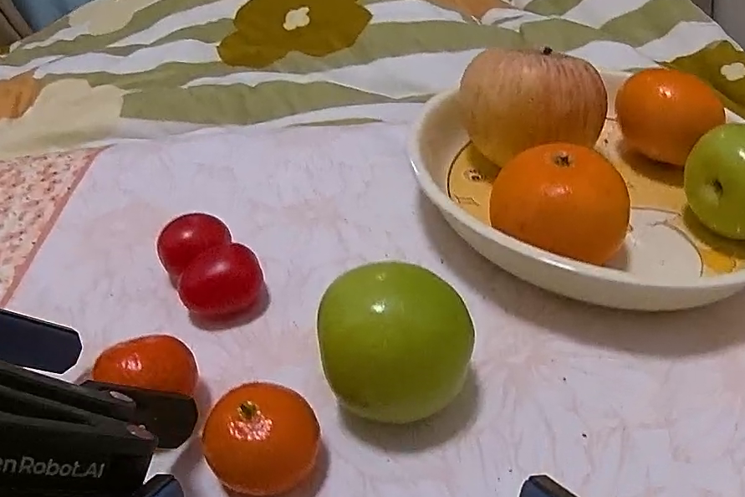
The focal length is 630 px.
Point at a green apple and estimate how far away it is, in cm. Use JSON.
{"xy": [395, 330], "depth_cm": 18.6}
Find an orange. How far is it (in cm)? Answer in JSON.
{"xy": [558, 197], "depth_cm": 22.0}
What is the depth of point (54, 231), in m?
0.32
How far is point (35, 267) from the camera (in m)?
0.30
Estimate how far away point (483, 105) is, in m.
0.27
